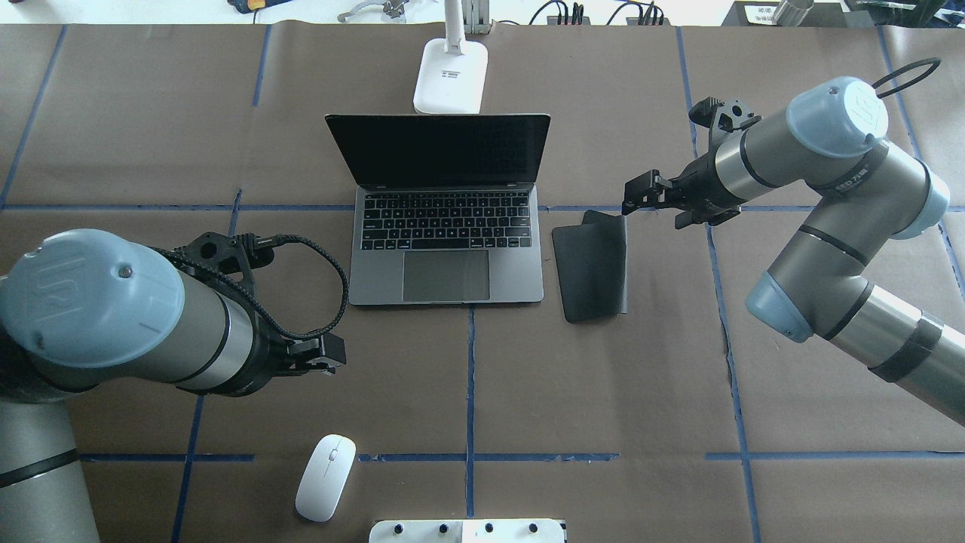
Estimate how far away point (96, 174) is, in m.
0.915
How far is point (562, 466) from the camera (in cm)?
75.6
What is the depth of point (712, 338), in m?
0.822
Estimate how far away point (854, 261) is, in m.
0.537
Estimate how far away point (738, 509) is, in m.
0.735
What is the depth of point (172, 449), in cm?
75.7
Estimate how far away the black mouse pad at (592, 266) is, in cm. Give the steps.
Real size: about 10.8 cm
Edge pixels: (559, 266), (626, 266)
Size in the image = 626 - 559 = 67 px
Focal length: about 530 px
Depth = focal length * real size / size in the image = 530 * 10.8 / 67 = 85.4 cm
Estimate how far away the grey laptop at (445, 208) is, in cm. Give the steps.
Real size: about 31.1 cm
Edge pixels: (353, 208), (537, 208)
Size in the image = 537 - 353 = 184 px
Depth = focal length * real size / size in the image = 530 * 31.1 / 184 = 89.6 cm
